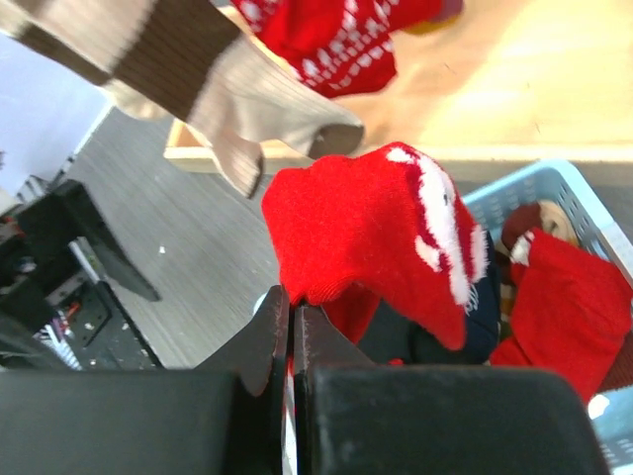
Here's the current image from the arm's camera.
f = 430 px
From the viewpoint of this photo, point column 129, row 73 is 256 mm away.
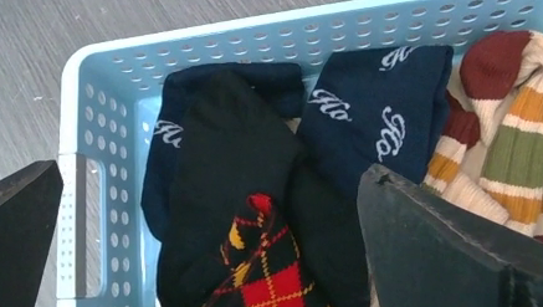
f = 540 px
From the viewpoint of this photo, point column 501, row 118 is 326 mm away.
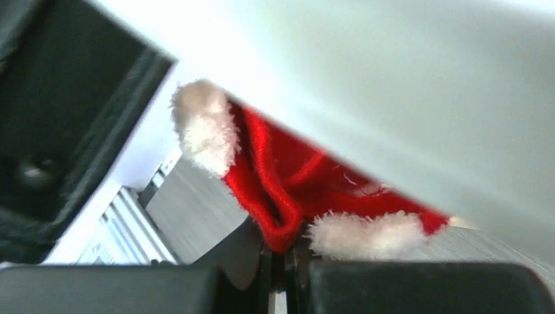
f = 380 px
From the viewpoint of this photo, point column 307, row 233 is 96 mm away.
